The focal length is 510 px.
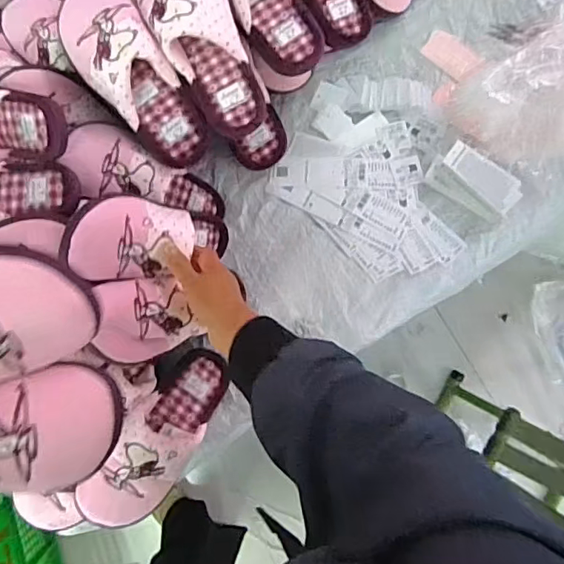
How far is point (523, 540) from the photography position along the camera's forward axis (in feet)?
0.975

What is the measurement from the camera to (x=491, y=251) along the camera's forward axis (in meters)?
0.735

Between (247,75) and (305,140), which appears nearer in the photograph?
(247,75)

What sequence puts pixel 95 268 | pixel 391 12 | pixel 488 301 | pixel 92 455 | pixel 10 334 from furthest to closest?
pixel 488 301
pixel 391 12
pixel 95 268
pixel 92 455
pixel 10 334

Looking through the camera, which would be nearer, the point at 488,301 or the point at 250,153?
the point at 250,153

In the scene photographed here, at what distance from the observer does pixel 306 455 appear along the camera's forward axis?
16.03 inches

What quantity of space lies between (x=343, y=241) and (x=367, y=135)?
0.507 ft

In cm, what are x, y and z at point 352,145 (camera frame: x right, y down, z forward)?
(9.6, -19.6, 73.4)

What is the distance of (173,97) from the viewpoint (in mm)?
586

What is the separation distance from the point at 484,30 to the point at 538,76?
0.362ft

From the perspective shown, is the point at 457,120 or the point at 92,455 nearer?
the point at 92,455

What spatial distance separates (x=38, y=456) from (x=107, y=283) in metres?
0.246

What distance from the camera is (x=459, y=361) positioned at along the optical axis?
124.3cm

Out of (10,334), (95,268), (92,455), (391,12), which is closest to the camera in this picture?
(10,334)

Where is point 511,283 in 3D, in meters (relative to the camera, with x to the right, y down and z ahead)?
(0.495, -0.006, 1.231)

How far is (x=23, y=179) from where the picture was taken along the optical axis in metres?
0.558

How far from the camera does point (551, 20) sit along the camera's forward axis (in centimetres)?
70.6

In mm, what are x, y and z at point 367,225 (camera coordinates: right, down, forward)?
(113, -81, 723)

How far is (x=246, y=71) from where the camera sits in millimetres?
590

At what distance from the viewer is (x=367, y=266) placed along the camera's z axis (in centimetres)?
72.1

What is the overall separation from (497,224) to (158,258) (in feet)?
1.459

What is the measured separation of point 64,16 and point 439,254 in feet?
1.834

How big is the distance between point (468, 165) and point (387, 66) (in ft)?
0.607
